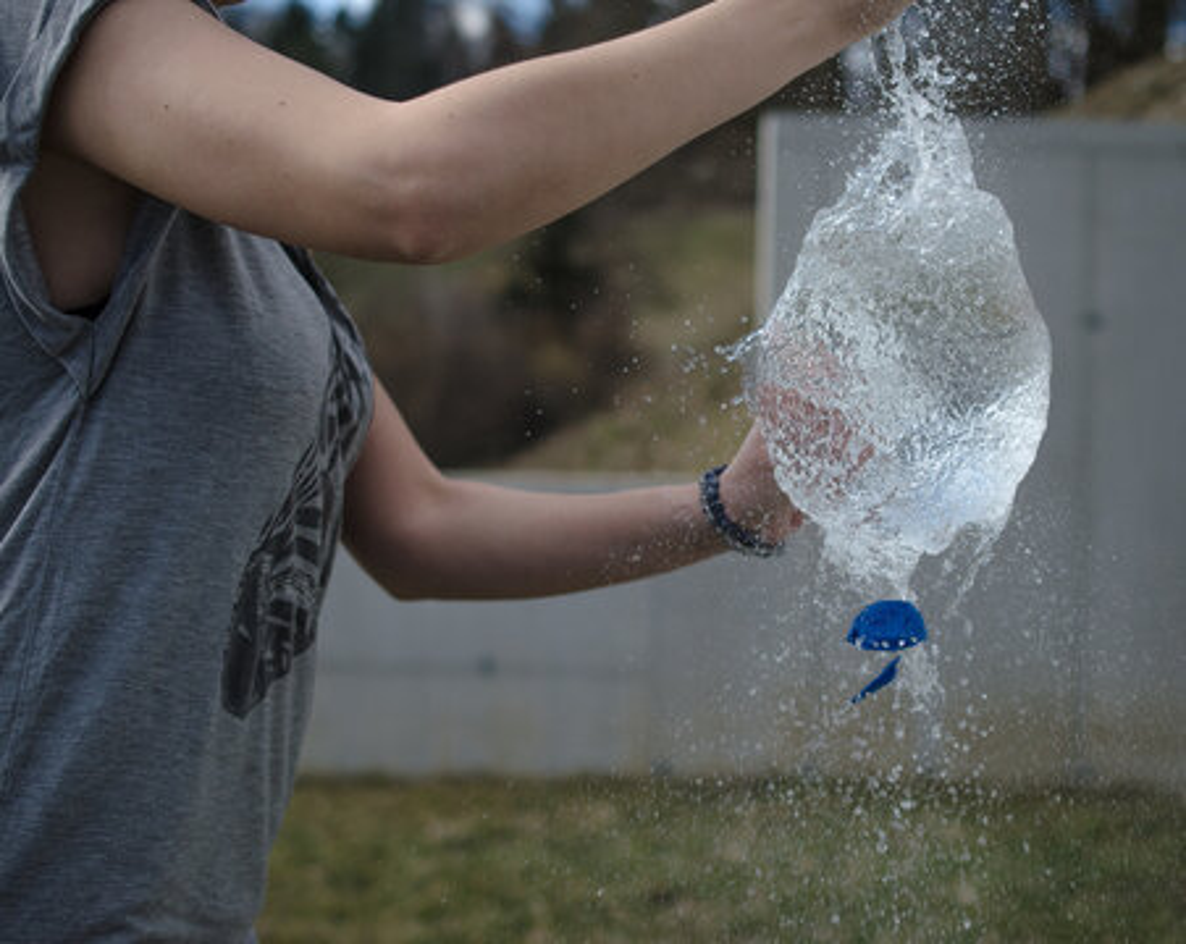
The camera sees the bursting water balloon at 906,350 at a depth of 113 cm.
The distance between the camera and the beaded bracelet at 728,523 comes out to 121 cm.
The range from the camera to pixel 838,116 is 118 cm.
